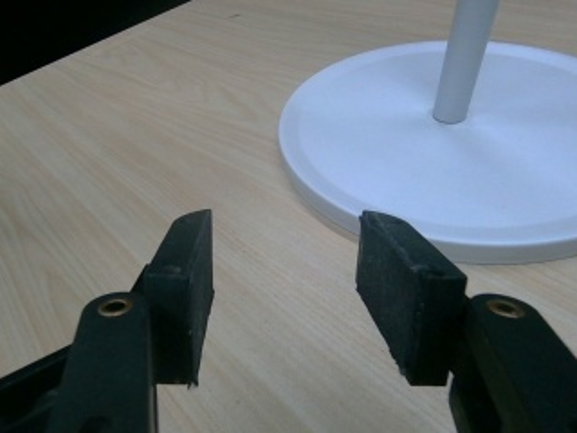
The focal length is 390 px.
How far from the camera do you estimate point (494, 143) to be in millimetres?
224

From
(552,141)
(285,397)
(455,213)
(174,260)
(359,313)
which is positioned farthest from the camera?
(552,141)

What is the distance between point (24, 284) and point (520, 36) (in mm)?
398

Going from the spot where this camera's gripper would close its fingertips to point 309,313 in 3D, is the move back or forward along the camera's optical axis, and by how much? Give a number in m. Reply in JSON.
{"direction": "forward", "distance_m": 0.060}

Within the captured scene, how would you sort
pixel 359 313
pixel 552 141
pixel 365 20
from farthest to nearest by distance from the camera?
pixel 365 20
pixel 552 141
pixel 359 313

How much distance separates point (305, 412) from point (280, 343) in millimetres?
29

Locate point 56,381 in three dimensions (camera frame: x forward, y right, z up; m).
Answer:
(0.063, -0.039, -0.028)

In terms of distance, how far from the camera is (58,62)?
1.382 feet

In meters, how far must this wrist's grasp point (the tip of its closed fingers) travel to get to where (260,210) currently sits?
0.109

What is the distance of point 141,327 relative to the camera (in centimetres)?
6.2

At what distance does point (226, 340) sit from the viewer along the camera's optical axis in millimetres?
166

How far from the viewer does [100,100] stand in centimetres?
34.1

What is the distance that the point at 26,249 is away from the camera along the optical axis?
0.709ft

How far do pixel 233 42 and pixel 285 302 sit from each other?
1.026ft

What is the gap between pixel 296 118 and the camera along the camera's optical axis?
26.2cm

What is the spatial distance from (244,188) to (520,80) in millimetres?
192

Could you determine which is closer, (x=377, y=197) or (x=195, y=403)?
(x=195, y=403)

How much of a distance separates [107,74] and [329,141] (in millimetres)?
268

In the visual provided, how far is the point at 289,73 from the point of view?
334mm

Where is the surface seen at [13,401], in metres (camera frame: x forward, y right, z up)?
(0.059, -0.044, -0.030)

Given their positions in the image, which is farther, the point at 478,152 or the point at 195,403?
the point at 478,152

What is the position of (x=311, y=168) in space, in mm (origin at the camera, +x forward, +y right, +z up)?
(224, 12, 27)

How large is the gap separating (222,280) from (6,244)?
14.2 cm

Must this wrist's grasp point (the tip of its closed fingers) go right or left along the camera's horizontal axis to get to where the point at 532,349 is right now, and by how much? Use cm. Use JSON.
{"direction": "right", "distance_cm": 3.8}

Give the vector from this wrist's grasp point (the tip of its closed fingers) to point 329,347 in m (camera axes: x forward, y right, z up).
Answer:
(0.048, 0.017, -0.047)

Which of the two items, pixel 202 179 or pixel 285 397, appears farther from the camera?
pixel 202 179

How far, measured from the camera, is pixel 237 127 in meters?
0.283
